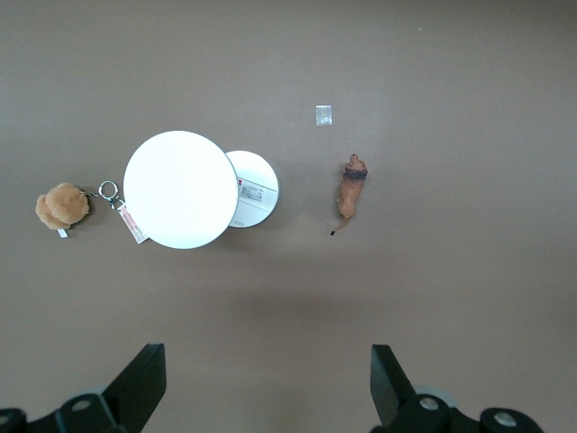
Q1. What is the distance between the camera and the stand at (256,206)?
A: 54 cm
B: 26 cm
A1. A

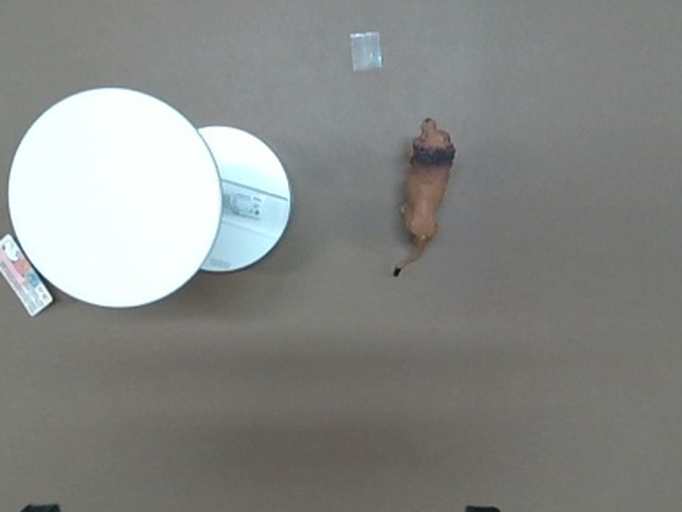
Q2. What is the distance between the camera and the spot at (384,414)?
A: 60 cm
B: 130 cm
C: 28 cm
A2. A

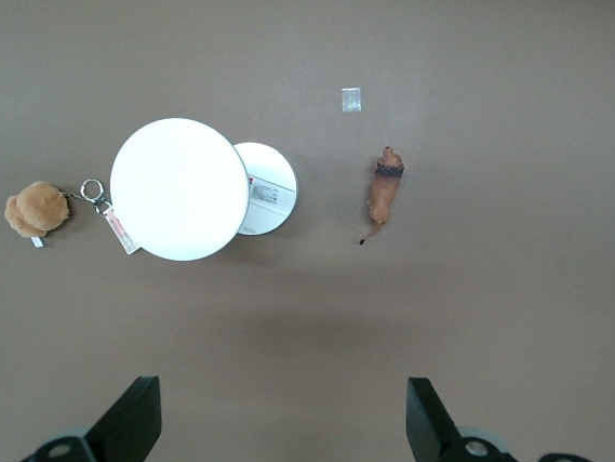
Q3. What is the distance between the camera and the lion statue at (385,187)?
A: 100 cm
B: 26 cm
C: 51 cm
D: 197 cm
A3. C

